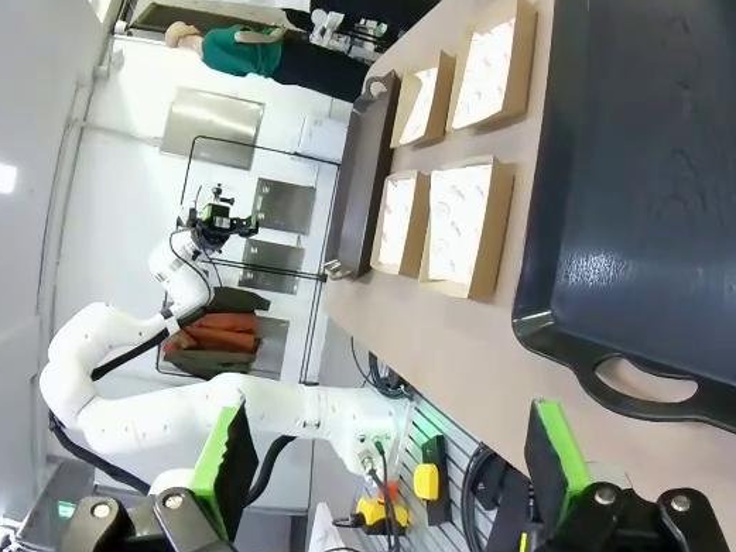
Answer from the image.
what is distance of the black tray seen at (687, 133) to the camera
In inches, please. 11.0 in
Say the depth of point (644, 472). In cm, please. 28.3 cm
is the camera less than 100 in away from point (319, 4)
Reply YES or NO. YES
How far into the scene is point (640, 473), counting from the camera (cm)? 28.5 cm
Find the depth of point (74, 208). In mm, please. 3658 mm
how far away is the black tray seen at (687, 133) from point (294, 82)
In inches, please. 111.1 in
